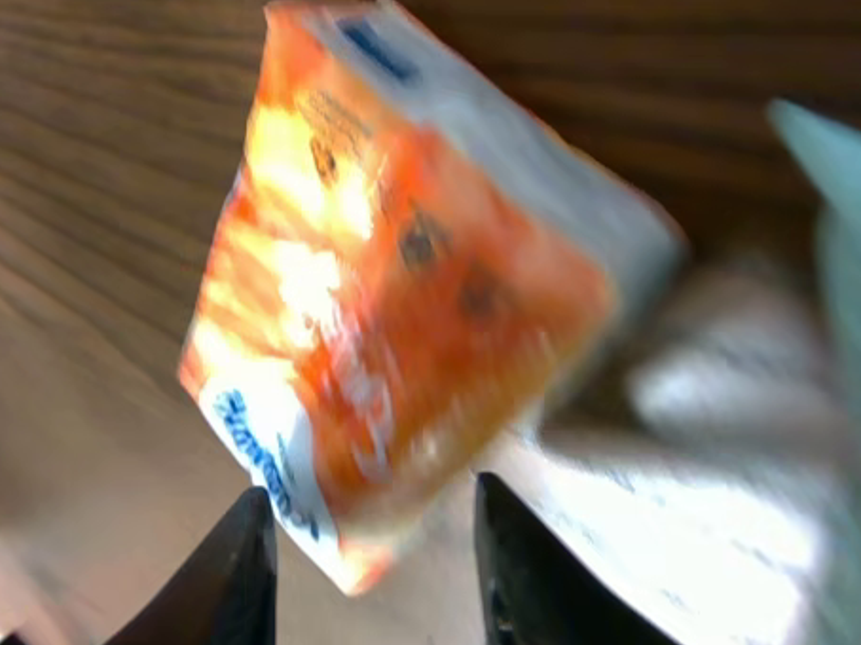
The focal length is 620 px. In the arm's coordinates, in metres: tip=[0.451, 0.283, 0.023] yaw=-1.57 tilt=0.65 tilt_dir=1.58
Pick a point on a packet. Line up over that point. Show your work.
Packet: pixel (440, 253)
Going straight down, the gripper lands at: (355, 532)
Error right in the image ≈ 0.013 m
Error up in the image ≈ 0.049 m
Image right, in the arm's axes = (cos(yaw), sin(yaw)) = (cos(-1.57), sin(-1.57)) = (0.001, -1.000)
Image up, in the arm's axes = (-sin(yaw), cos(yaw)) = (1.000, 0.001)
Move = error right · image right + error up · image up = 0.013 · (0.001, -1.000) + 0.049 · (1.000, 0.001) = (0.049, -0.013) m
Target = tip + move = (0.451, 0.283) + (0.049, -0.013) = (0.500, 0.270) m
Length of the move = √(0.049² + (-0.013)²) = 0.051 m
Lined up already (within 0.02 m)? 0.051 ≥ 0.02, so no
